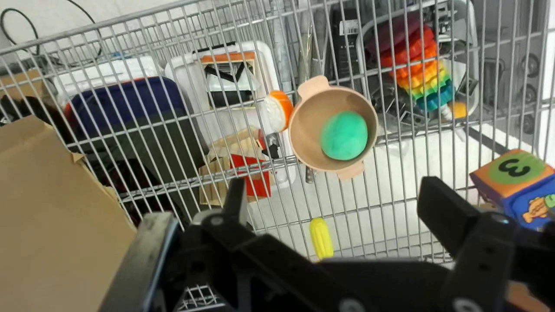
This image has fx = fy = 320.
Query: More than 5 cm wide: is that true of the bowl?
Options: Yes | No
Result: Yes
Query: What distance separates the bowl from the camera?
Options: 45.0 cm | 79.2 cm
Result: 45.0 cm
